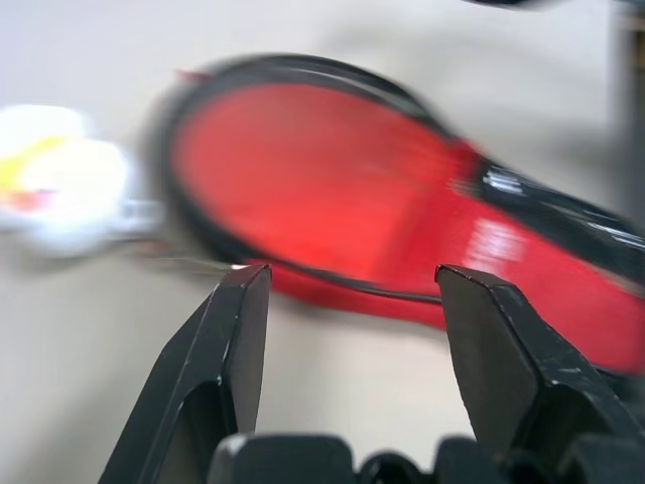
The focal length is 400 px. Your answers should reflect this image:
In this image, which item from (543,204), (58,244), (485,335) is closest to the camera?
(485,335)

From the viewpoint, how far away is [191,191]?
7.24 inches

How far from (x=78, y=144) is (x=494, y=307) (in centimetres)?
17.3

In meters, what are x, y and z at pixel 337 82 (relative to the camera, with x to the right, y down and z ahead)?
(0.010, -0.110, 0.264)

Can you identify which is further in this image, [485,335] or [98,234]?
[98,234]

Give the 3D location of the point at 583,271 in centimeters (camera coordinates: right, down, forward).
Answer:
(12.3, 1.2, 18.6)

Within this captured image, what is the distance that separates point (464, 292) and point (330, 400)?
83mm

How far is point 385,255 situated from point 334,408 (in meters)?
0.070

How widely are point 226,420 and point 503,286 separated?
0.058 metres

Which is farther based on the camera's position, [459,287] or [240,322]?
[459,287]

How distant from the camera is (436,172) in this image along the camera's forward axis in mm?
225

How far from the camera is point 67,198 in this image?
152 mm

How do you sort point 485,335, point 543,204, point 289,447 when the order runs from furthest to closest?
1. point 543,204
2. point 485,335
3. point 289,447

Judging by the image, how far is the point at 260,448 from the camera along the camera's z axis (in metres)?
0.054

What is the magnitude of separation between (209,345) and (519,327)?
2.11 inches

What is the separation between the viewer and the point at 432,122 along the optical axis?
0.260 metres

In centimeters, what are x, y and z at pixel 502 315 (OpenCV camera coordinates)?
(3.3, 1.2, 7.2)

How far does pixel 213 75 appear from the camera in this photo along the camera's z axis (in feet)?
0.796

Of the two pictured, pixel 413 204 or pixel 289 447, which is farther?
pixel 413 204

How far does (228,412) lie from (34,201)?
0.434 feet

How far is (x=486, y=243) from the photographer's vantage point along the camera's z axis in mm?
188

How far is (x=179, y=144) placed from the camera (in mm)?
204

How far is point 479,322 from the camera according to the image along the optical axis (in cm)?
8.0
